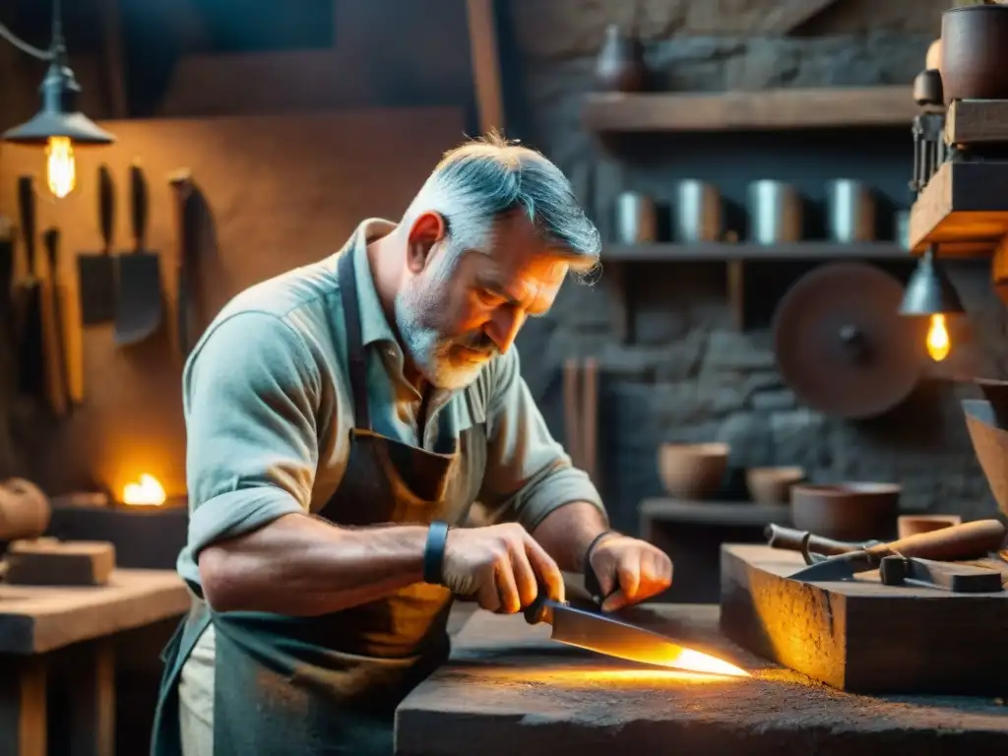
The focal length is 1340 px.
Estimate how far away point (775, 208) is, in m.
5.71
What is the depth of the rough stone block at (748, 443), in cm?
603.5
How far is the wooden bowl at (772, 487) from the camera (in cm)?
564.8
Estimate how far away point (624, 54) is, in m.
5.80
